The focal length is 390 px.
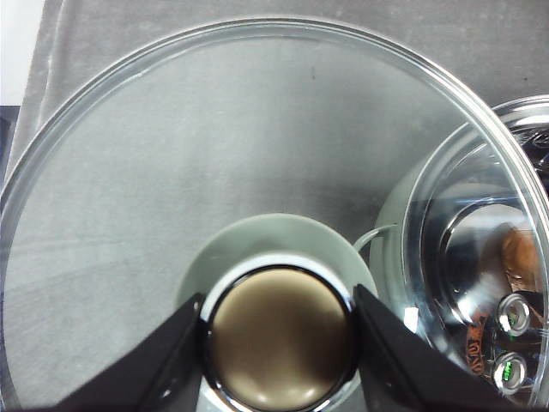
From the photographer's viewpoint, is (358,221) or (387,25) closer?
(358,221)

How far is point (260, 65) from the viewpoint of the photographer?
1.545 ft

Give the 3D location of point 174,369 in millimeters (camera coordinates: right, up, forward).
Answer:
(-25, -38, 90)

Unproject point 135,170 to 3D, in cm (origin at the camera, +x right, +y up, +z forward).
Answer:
(-17.3, 4.0, 44.9)

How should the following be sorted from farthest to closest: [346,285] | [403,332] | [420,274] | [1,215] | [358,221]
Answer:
[358,221] > [420,274] > [1,215] > [346,285] > [403,332]

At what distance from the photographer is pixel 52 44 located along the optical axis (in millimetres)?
497

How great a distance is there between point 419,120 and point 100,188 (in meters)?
0.373

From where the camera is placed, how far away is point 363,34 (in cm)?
16.0

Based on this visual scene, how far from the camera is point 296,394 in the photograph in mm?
101

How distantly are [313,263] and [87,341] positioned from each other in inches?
15.37

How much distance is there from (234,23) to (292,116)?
0.973 ft

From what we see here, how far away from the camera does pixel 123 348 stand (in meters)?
0.407

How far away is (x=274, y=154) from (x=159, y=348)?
365mm

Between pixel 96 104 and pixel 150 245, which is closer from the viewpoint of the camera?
pixel 96 104

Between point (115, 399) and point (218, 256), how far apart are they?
5.8 cm

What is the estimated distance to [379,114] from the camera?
1.478ft

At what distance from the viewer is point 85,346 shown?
1.337 feet

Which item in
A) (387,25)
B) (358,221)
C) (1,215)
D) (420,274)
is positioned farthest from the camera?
(387,25)

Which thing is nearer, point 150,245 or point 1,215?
point 1,215

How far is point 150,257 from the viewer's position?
1.391 ft

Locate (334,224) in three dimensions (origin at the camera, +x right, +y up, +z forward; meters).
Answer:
(0.053, -0.021, 0.418)

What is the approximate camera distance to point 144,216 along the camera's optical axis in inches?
17.13

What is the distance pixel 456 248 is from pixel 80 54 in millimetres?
493
